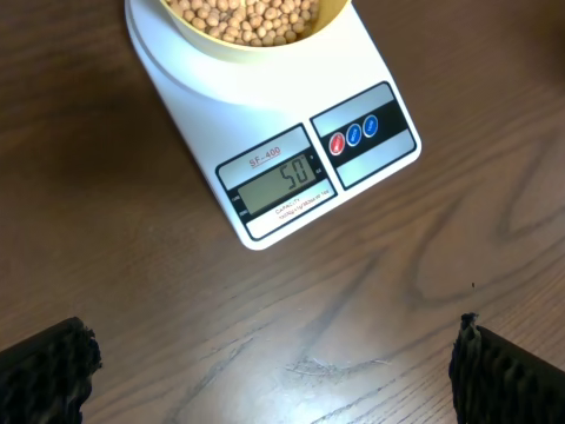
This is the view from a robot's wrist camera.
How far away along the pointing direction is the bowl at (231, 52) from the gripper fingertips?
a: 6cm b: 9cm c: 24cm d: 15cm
d

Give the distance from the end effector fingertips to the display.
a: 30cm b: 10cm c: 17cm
c

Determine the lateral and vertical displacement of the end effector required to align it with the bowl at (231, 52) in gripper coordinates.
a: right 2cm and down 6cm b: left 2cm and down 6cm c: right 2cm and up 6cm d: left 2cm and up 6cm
d

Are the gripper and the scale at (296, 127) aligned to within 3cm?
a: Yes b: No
a

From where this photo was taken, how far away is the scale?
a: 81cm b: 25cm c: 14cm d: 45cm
b

